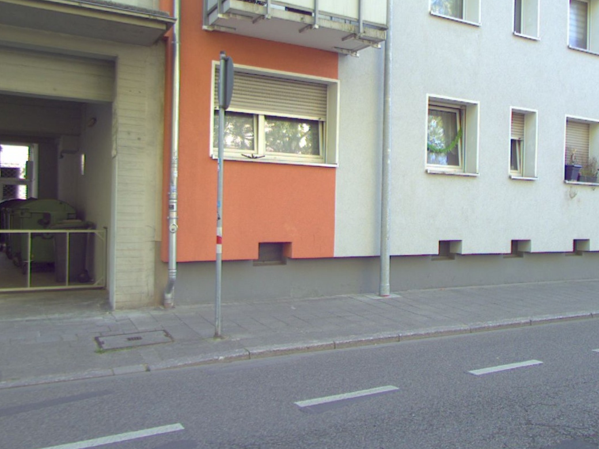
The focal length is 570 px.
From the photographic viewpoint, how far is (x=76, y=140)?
12.5m

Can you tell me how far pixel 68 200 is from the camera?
13.6 metres

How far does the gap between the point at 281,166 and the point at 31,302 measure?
395 centimetres

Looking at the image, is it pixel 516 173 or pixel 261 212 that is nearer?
pixel 261 212

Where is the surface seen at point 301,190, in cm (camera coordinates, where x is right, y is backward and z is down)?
(3, -895, -51)

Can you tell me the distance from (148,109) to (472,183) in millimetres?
6082

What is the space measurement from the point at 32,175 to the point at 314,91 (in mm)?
11987

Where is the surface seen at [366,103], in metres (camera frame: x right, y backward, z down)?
(1.11, -9.45, -1.95)

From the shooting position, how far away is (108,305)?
25.7 feet

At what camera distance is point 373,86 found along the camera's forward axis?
949 centimetres

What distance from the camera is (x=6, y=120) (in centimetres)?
1170

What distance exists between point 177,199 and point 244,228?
1.10m

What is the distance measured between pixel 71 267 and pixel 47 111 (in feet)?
12.4

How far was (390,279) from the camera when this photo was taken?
10065 millimetres

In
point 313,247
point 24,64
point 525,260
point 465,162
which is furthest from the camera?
point 525,260

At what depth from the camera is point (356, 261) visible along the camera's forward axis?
9.70 m

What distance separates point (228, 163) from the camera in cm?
834

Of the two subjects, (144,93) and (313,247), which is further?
(313,247)

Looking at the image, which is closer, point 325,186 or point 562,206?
point 325,186

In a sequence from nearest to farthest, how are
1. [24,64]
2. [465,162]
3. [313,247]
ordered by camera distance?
[24,64] → [313,247] → [465,162]

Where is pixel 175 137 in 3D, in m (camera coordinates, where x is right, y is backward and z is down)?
(-1.75, -7.98, -1.18)

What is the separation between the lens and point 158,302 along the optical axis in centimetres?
805

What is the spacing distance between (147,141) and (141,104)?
49 cm
